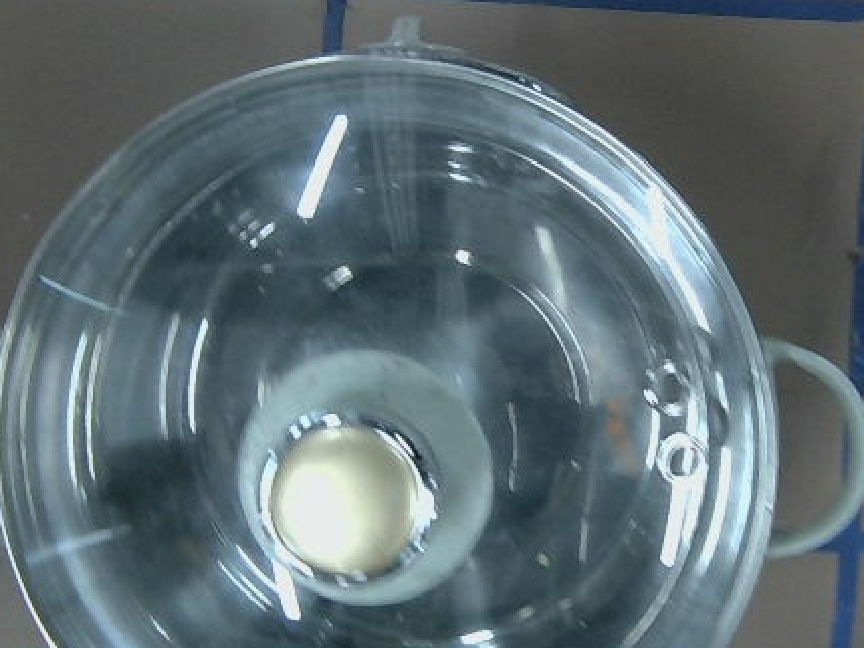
**How wide is the beige knob, so I know how far to open the claw, in inches? Digits only.**
1.5

**How far away does the beige knob sit from the point where this was shot, in inches? Digits only.**
9.2

